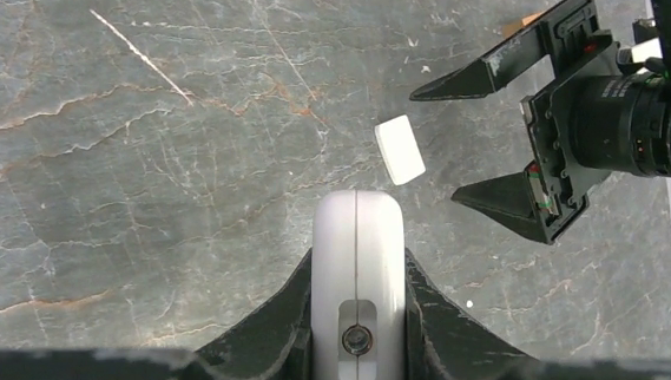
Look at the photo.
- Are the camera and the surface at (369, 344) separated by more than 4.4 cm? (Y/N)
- Y.
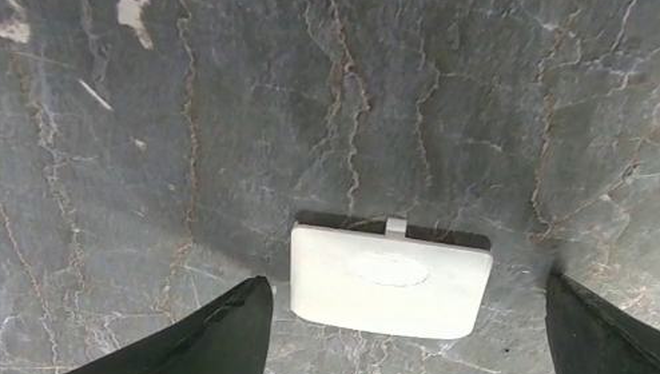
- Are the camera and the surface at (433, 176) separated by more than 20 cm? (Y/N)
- N.
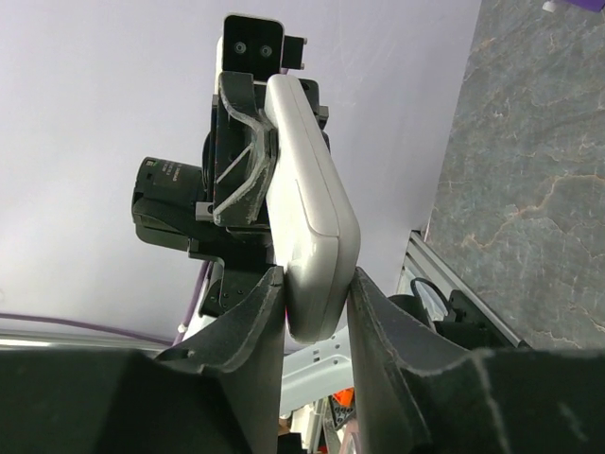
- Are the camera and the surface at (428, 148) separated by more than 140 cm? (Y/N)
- N.
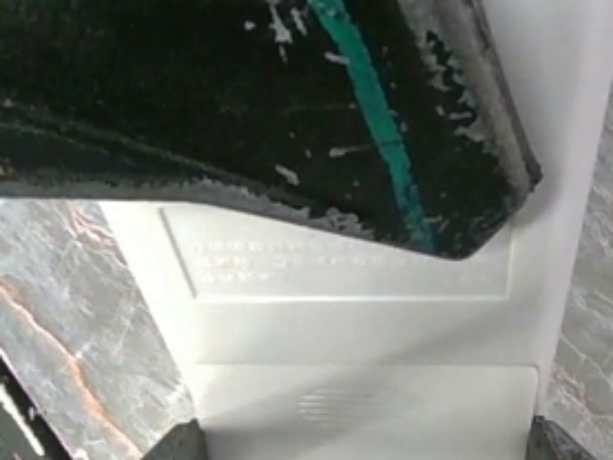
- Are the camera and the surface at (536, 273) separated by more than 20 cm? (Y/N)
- N.
